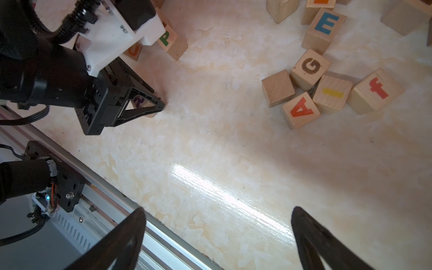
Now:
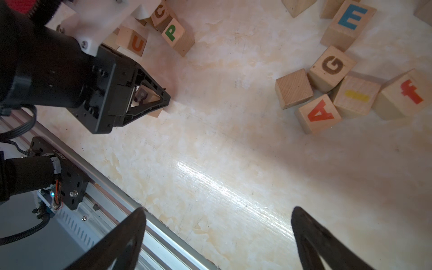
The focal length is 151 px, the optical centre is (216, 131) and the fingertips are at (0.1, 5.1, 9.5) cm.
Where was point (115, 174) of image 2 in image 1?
[112, 175]
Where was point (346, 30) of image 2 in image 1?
[321, 35]
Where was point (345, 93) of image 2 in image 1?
[323, 90]
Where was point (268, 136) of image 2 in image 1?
[257, 133]
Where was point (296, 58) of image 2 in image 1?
[280, 60]
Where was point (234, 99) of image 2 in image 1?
[224, 99]
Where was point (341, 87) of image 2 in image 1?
[319, 85]
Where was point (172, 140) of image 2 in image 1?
[167, 139]
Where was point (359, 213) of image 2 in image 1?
[341, 200]
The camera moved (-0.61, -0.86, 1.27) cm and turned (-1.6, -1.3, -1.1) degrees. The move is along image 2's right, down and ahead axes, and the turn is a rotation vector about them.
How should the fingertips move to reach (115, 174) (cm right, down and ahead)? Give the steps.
Same point in image 1: (112, 175)
Lens distortion: small
Without the rotation = (112, 175) rotated by (1.6, 1.3, 1.1) degrees = (117, 168)
Shift in y = 168 - 174 = -6 px, too small to triangulate
Depth ~ 27.6 cm
Right of the camera ~ -18.4 cm
Down from the camera ~ 7.4 cm
Offset = (right, down, depth) - fingertips = (-18.4, 7.4, 27.6) - (0.1, 5.1, 9.5) = (-18.5, 2.3, 18.1) cm
Would closing now pinch that exact spot? no
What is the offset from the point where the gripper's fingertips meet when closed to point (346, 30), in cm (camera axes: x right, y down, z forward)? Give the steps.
Same point in image 1: (321, 35)
Lens distortion: small
Without the rotation = (321, 35) rotated by (1.6, 1.3, 1.1) degrees = (330, 29)
Shift in x = 330 - 346 = -16 px
Pixels from centre = 330 - 216 = 114 px
Depth = (focal length * move right - pixels from centre * move ahead) / shift = (151 * (-0.61) - 114 * 1.27) / (-16) = (-92.11 - 144.78) / (-16) = -236.89 / (-16) = 14.8 cm
Right of the camera ~ 12.7 cm
Down from the camera ~ -9.2 cm
Offset = (right, down, depth) - fingertips = (12.7, -9.2, 14.8) - (0.1, 5.1, 9.5) = (12.6, -14.3, 5.3) cm
Would closing now pinch that exact spot? no
